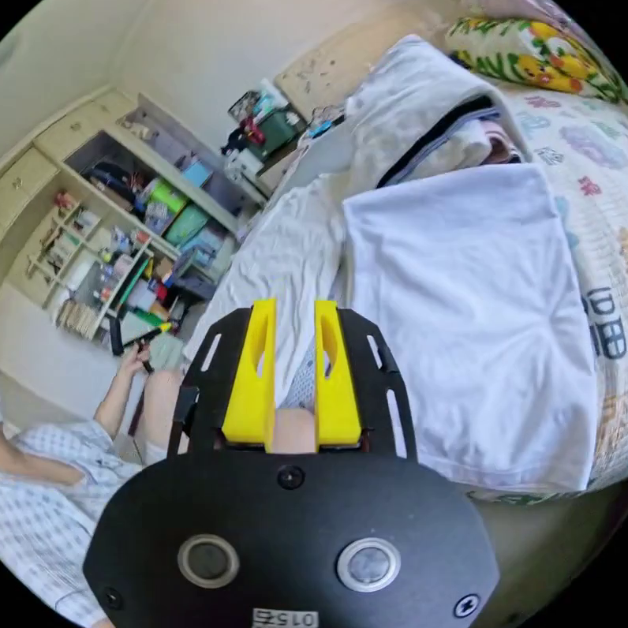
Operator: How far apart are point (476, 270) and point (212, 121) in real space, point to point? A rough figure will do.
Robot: approximately 3.6 meters
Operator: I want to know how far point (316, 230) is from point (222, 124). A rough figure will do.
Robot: approximately 3.1 meters
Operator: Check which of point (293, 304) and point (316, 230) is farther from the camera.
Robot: point (316, 230)
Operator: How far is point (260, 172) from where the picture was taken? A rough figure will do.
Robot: approximately 2.3 meters
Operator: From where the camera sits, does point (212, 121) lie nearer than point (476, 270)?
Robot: no
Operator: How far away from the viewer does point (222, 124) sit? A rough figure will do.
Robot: approximately 2.3 meters
